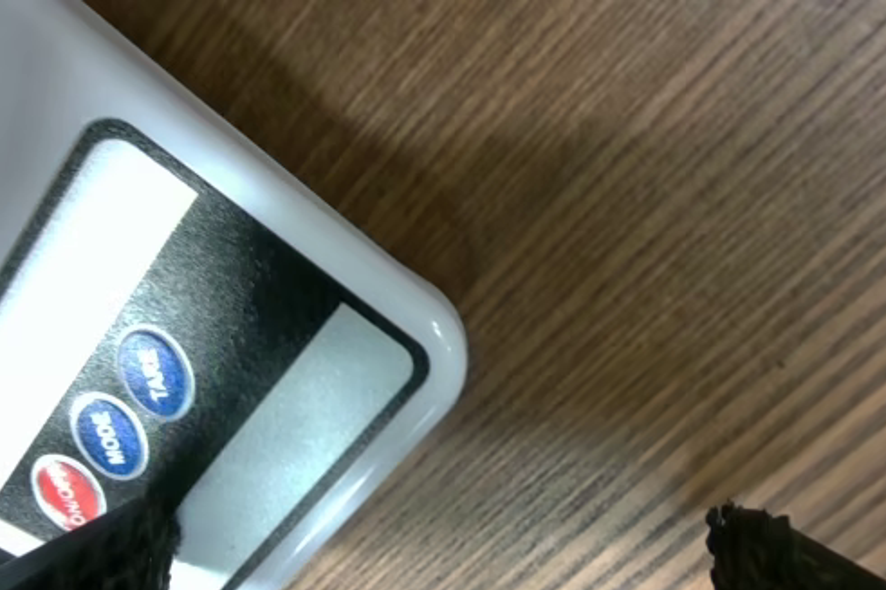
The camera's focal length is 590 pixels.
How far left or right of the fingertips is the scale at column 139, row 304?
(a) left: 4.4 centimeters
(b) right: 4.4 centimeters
a
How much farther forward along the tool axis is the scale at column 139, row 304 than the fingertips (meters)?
0.005 meters
